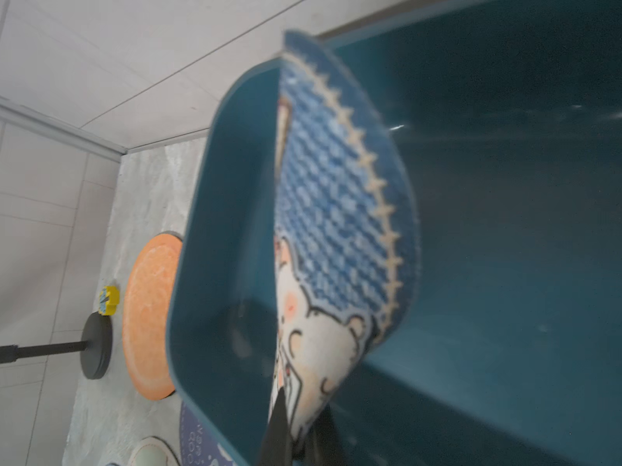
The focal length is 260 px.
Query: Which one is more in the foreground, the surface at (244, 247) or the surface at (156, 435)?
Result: The surface at (244, 247) is the nearer one.
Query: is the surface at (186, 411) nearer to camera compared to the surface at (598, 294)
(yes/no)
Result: no
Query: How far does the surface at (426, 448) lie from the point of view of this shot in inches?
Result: That's 6.3 inches.
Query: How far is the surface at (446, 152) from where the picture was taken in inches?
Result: Its depth is about 7.2 inches.
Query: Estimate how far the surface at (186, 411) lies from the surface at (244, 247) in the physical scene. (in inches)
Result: Just about 8.4 inches.
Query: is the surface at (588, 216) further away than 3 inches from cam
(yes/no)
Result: yes
